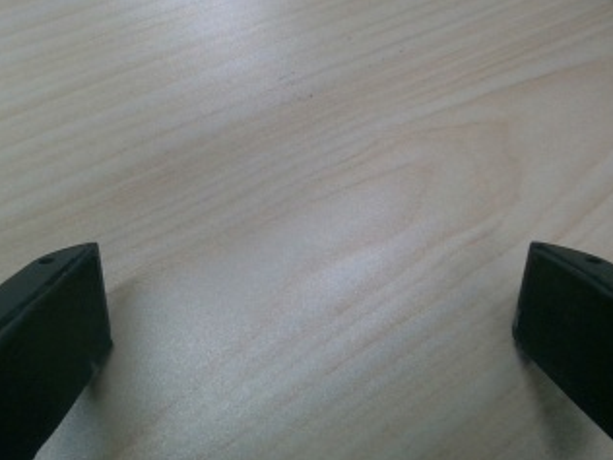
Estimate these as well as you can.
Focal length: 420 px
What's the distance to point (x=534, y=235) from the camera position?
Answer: 13.2 cm from the camera.
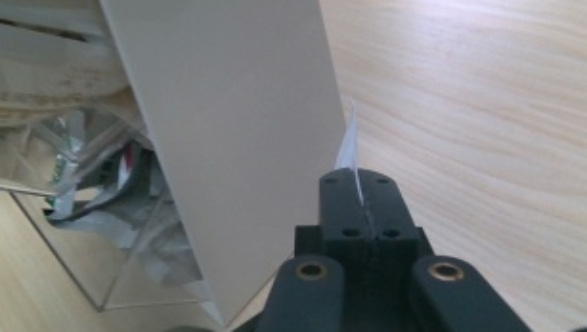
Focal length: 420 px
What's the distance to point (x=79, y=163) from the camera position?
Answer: 15.3 cm from the camera.
